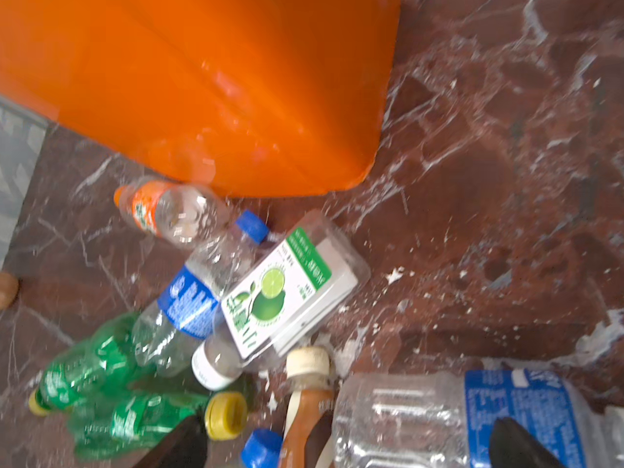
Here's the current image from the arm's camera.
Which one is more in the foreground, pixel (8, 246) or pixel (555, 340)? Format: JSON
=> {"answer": "pixel (555, 340)"}
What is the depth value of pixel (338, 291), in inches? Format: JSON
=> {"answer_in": 9.6}
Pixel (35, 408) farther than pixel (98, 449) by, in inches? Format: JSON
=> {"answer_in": 3.5}
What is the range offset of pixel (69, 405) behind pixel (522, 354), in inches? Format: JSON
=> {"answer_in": 5.6}
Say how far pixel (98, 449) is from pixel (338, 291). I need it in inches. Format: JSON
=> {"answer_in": 9.2}
